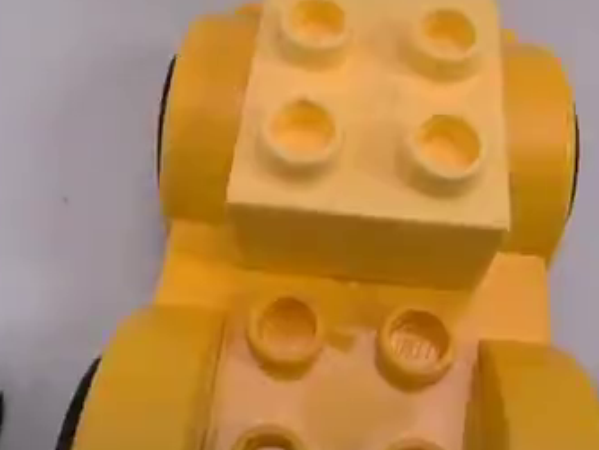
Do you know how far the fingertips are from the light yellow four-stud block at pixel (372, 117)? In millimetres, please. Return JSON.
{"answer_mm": 36}

